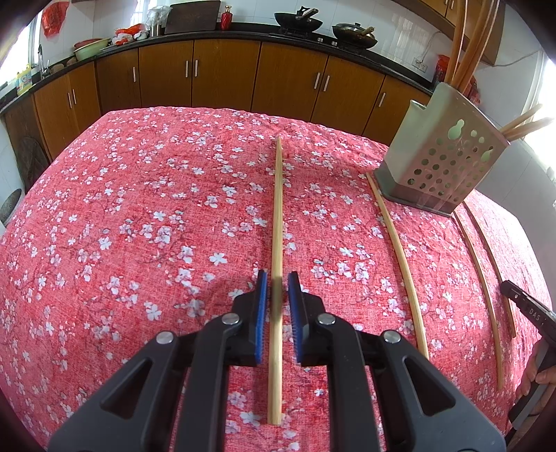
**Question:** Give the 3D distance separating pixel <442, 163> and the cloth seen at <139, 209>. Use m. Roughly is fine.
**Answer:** Straight line: 0.29 meters.

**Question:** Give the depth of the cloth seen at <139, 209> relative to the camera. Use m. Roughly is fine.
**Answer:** Approximately 0.14 meters.

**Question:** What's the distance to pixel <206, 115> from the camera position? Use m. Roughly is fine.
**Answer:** Around 0.26 meters.

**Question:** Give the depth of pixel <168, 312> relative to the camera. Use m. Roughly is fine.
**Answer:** That's 0.11 meters.

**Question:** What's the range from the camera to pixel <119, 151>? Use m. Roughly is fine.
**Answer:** 0.19 meters, roughly.

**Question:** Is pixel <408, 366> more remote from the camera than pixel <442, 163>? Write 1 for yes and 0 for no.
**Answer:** 0

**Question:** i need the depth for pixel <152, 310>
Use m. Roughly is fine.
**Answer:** Approximately 0.10 meters.

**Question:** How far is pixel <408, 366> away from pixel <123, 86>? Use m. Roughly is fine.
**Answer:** roughly 1.65 meters

